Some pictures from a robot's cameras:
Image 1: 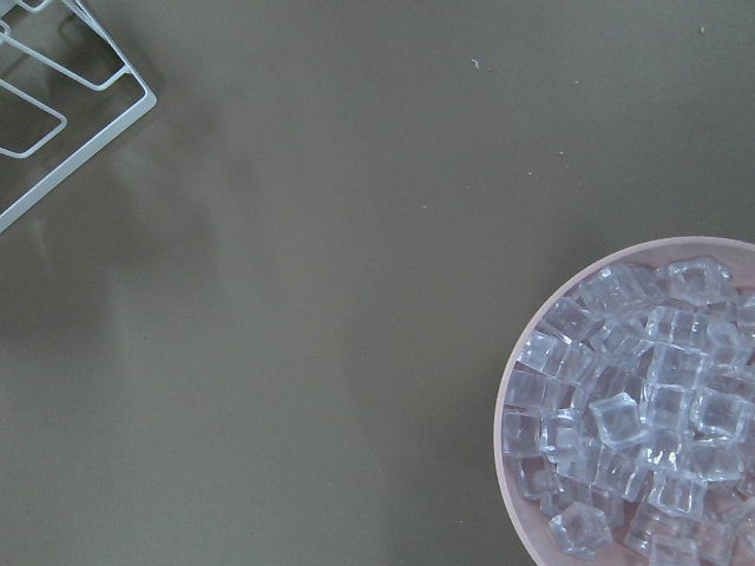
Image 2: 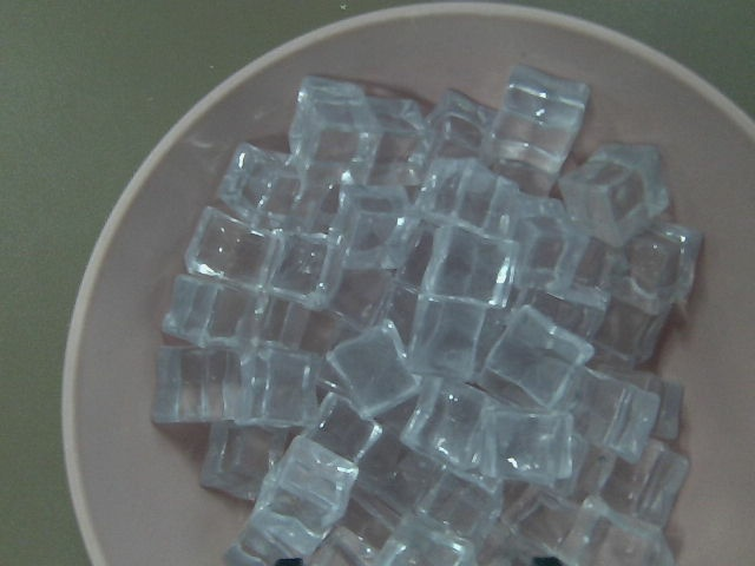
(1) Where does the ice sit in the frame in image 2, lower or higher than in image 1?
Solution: higher
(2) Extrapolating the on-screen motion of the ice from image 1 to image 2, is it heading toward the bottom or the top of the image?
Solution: the top
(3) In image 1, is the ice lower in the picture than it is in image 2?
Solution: yes
